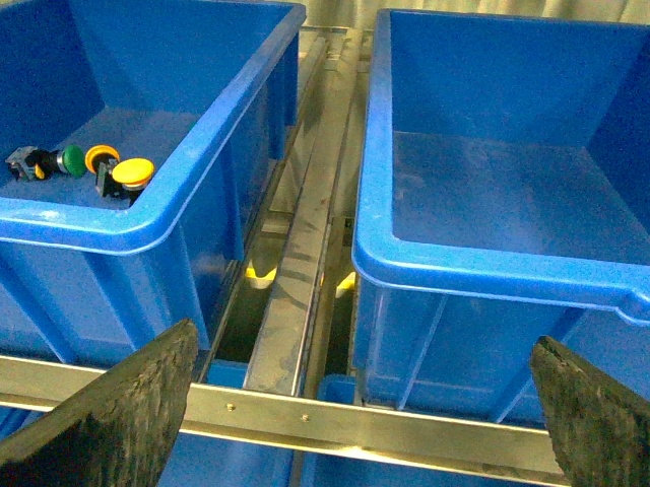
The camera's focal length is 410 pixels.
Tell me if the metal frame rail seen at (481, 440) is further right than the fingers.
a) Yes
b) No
a
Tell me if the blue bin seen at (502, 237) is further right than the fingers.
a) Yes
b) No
a
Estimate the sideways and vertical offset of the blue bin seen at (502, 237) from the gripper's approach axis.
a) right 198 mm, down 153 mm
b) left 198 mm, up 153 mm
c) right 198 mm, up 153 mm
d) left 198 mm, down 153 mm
a
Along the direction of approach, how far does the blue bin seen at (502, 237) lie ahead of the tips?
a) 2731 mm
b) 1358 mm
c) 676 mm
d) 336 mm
d
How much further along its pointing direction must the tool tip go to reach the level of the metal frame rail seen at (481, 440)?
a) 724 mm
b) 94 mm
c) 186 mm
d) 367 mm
b
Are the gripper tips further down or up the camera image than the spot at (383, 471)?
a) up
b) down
a
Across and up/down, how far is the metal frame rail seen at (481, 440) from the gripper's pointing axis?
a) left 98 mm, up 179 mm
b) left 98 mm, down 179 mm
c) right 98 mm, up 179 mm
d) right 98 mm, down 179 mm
d
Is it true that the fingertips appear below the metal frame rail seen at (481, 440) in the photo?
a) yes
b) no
b
